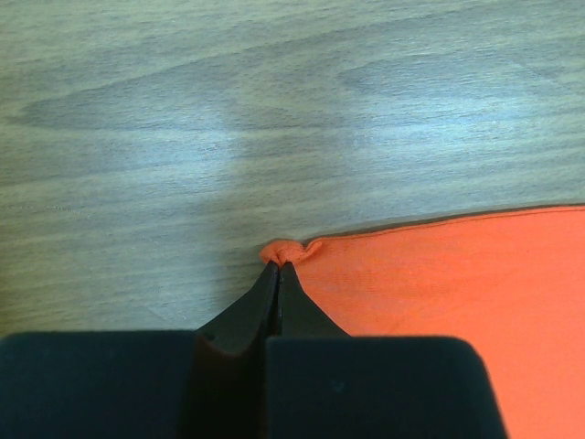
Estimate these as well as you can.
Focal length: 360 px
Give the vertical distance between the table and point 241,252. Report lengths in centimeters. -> 0.0
